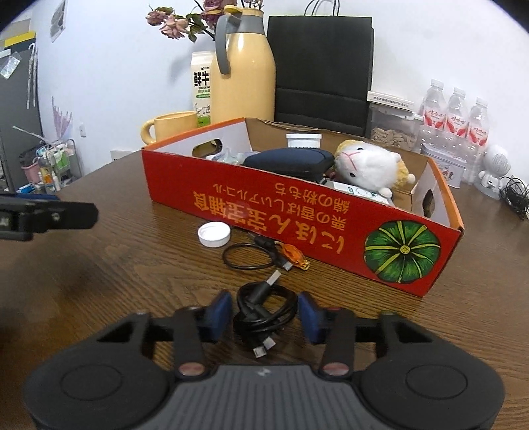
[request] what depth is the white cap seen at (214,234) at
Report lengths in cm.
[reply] It's about 22.4 cm away.
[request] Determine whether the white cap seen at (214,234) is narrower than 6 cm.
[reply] Yes.
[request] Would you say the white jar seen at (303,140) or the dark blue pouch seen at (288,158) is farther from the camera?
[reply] The white jar, by depth.
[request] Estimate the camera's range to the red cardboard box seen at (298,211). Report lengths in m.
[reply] Around 0.192 m.
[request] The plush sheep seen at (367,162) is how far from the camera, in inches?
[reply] Depth: 8.4 in.
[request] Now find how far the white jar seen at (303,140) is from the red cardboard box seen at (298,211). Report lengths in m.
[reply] Looks like 0.112 m.
